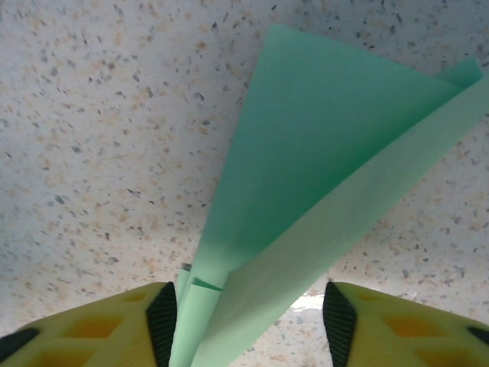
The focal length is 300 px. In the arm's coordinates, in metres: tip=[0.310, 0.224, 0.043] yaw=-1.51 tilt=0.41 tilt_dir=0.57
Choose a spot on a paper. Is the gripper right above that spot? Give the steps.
Paper: at (340, 130)
Going straight down, the gripper lands at: (261, 270)
Gap right in the image ≈ 0.028 m
Gap up in the image ≈ 0.052 m
Image right, in the arm's axes = (cos(yaw), sin(yaw)) = (cos(-1.51), sin(-1.51)) = (0.061, -0.998)
Image up, in the arm's axes = (-sin(yaw), cos(yaw)) = (0.998, 0.061)
Move = gap right × image right + gap up × image up = 0.028 × (0.061, -0.998) + 0.052 × (0.998, 0.061) = (0.054, -0.025) m
Goal = tip + move = (0.310, 0.224) + (0.054, -0.025) = (0.364, 0.199) m
Distance to move = √(0.054² + (-0.025)²) = 0.060 m
Lined up (within 0.02 m)? 0.060 ≥ 0.02, so no
